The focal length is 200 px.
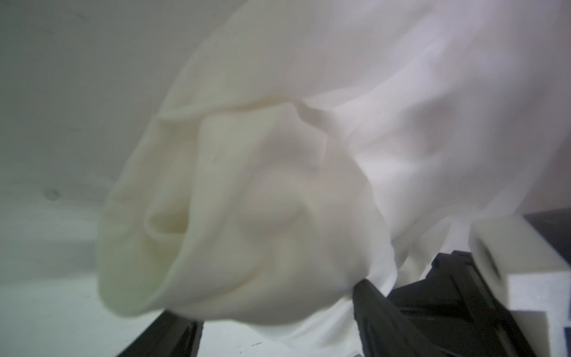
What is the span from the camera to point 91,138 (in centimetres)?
6.8

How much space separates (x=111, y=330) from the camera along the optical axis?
0.333ft

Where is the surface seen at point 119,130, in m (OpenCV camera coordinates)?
(-0.058, -0.015, 0.071)

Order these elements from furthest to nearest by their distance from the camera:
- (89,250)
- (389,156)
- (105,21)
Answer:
1. (389,156)
2. (89,250)
3. (105,21)

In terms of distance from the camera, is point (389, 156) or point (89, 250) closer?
point (89, 250)

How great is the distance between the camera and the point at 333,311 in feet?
0.31

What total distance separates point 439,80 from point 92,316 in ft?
0.69

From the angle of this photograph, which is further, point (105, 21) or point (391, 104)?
point (391, 104)

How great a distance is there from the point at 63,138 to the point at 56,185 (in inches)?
0.66

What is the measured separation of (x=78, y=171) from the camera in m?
0.07

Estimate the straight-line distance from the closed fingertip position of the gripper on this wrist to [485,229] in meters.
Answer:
0.11

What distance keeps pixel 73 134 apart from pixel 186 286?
2.36 inches

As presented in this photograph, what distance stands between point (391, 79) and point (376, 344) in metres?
0.10

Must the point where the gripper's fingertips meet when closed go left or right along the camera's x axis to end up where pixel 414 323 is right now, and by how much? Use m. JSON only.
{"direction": "right", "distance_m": 0.095}

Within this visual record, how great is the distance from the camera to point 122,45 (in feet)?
0.20

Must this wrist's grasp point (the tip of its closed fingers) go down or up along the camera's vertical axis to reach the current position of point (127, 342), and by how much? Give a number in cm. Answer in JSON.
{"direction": "down", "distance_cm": 3.5}

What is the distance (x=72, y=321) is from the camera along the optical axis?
9.1 cm

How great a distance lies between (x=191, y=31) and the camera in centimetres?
6.8

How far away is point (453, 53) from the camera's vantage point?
0.11 meters

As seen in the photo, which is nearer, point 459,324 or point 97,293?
point 97,293

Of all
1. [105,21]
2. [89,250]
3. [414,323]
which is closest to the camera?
[105,21]

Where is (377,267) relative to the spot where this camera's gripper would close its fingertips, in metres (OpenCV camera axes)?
(0.045, -0.010, 0.000)

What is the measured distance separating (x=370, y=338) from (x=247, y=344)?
12.5 centimetres

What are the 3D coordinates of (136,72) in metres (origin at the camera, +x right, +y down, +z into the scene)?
(-0.048, -0.032, 0.066)

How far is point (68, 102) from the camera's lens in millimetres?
62

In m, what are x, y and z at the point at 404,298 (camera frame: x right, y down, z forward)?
(0.095, 0.090, 0.156)

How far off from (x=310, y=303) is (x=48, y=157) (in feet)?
0.34
